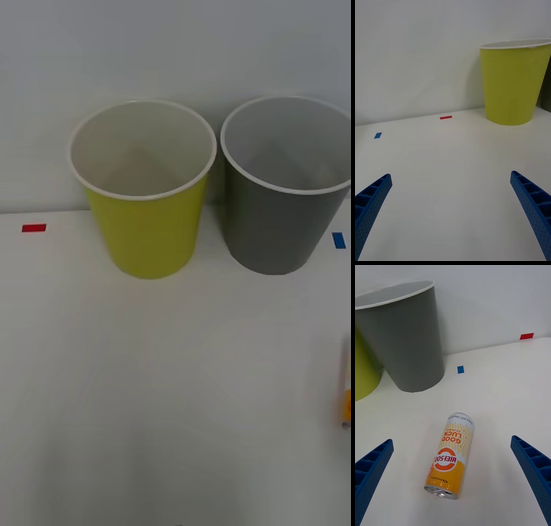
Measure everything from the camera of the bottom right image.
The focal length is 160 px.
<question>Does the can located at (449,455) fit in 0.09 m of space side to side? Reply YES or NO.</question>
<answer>YES</answer>
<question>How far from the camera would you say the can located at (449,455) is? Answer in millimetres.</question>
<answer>244 mm</answer>
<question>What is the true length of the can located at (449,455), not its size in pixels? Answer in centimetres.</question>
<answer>14.1 cm</answer>
